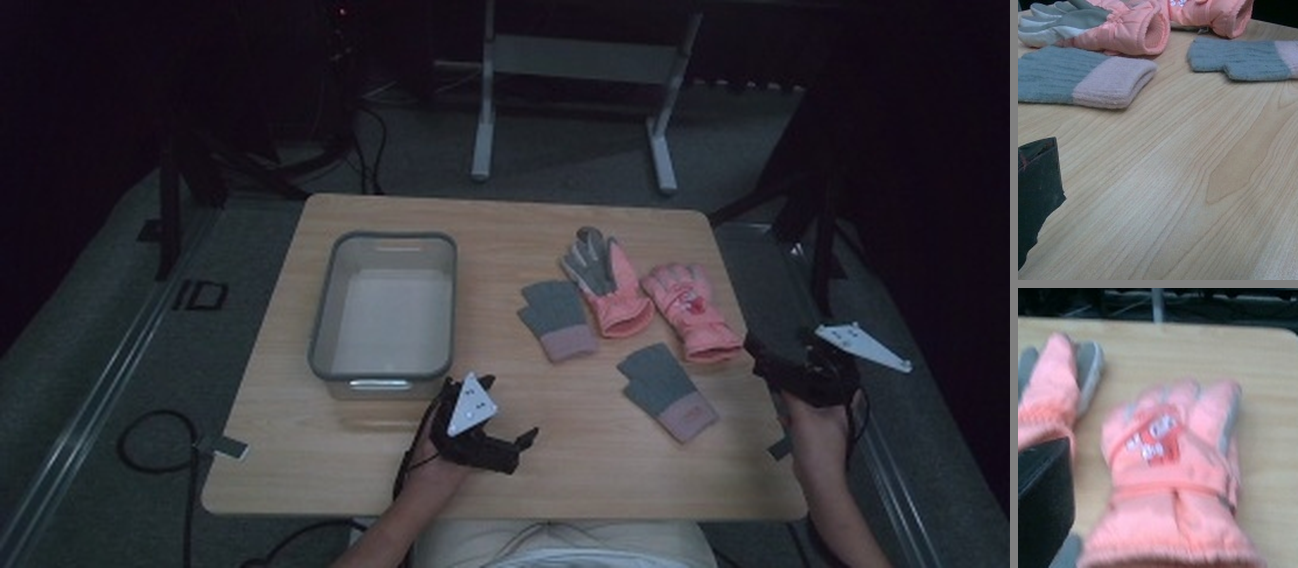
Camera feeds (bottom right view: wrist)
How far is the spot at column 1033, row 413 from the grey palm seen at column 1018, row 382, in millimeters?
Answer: 53 millimeters
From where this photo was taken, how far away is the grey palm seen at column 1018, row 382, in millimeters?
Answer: 338 millimeters
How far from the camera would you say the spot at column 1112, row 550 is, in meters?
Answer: 0.191 meters
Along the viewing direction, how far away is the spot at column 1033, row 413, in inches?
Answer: 11.8 inches
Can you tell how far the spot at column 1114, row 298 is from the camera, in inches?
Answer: 83.6 inches
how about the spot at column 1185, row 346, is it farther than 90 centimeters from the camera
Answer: No
